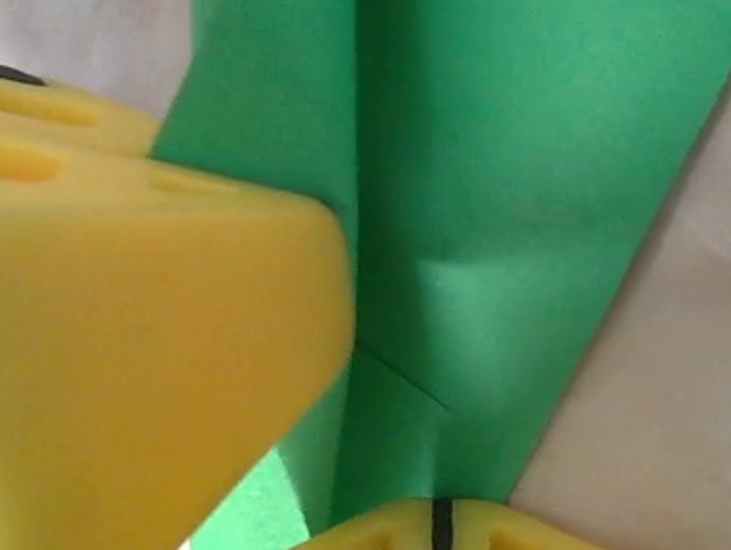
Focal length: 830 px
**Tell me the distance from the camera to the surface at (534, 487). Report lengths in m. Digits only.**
0.087

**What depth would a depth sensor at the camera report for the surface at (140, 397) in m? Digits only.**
0.058

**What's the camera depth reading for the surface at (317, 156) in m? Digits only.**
0.072

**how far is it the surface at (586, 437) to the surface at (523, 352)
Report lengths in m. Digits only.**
0.010

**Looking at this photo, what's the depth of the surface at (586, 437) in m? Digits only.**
0.081

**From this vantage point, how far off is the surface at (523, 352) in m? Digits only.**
0.081

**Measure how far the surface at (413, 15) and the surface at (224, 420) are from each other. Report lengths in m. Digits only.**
0.041

